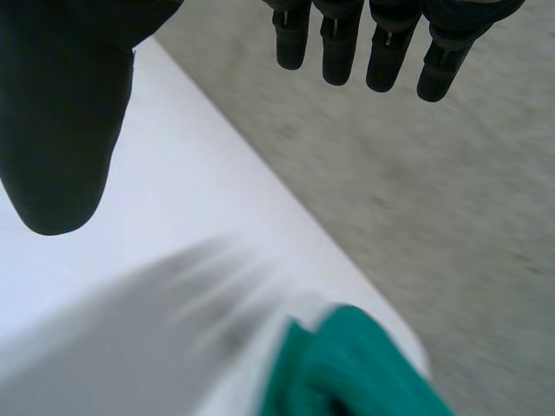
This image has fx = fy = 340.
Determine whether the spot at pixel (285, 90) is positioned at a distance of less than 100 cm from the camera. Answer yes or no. Yes
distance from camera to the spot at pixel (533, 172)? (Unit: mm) Approximately 502 mm.
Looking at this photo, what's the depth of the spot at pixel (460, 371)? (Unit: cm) Estimated at 57.4 cm.
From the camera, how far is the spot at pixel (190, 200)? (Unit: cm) I'd say 35.4 cm.
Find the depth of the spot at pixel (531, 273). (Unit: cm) Around 51.9 cm.
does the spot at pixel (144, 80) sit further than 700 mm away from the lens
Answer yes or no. No
